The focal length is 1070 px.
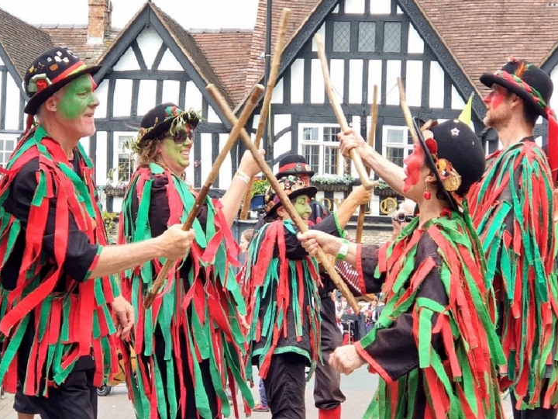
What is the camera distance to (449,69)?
25.2m

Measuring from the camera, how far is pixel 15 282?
4.69m

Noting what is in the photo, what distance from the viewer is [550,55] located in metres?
25.5

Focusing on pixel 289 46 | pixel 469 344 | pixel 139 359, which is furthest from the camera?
pixel 289 46

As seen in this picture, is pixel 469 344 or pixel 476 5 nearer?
pixel 469 344

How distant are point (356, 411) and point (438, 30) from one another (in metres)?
16.6

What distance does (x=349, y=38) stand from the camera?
84.4 feet

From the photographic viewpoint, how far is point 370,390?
12.5 metres

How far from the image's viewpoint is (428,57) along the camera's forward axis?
1009 inches

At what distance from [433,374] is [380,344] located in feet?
0.81

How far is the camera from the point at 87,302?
480cm

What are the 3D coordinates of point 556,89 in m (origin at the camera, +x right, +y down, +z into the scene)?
(6.76, -2.91, 25.88)

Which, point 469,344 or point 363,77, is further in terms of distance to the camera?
point 363,77

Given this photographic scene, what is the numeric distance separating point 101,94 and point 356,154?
21.7 m

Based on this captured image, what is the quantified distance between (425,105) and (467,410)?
21.4 metres

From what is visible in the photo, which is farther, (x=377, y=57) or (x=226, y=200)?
(x=377, y=57)

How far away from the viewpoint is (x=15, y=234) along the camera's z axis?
4.65 meters

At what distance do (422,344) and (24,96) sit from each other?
24.9 meters

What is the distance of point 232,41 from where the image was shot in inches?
1166

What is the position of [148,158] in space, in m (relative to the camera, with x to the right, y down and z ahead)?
(-0.71, -0.28, 5.82)

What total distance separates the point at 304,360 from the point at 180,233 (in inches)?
109

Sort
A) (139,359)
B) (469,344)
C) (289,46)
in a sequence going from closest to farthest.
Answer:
(469,344)
(139,359)
(289,46)

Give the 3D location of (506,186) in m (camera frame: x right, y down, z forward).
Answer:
(1.20, -0.12, 5.60)
